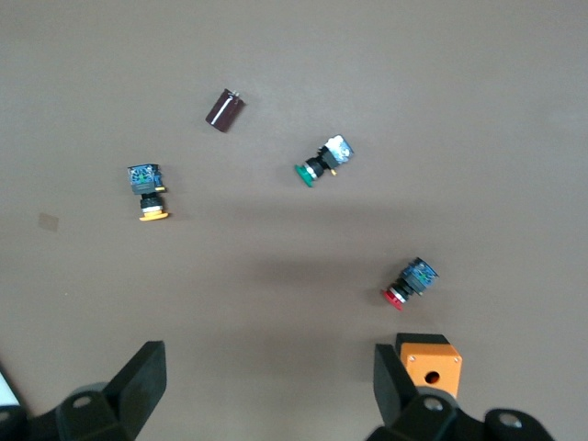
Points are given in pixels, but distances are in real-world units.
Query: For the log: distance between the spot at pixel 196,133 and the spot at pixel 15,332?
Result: It's about 17.4 in.
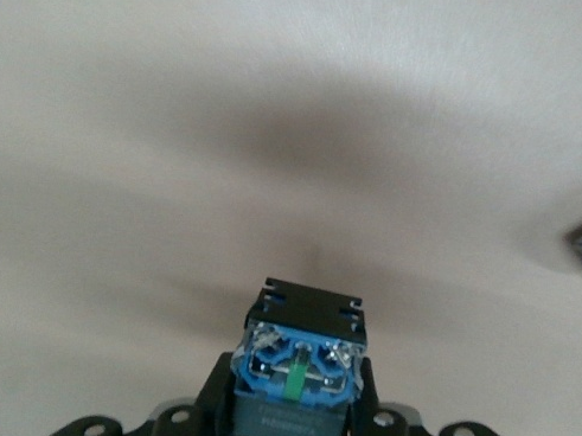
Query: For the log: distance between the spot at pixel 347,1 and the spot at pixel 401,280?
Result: It's about 4.9 in.
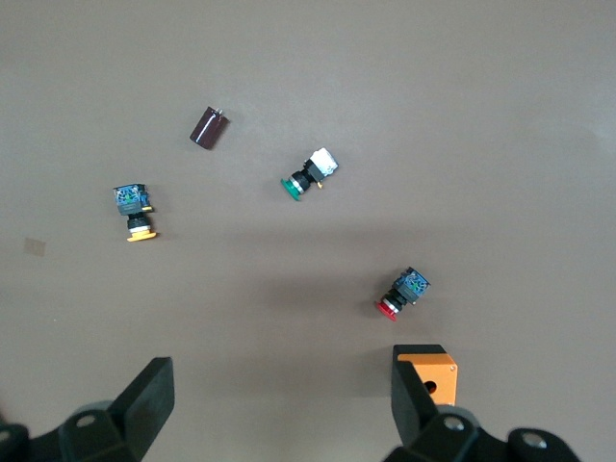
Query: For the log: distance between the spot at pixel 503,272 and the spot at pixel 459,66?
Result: It's about 12.1 in.
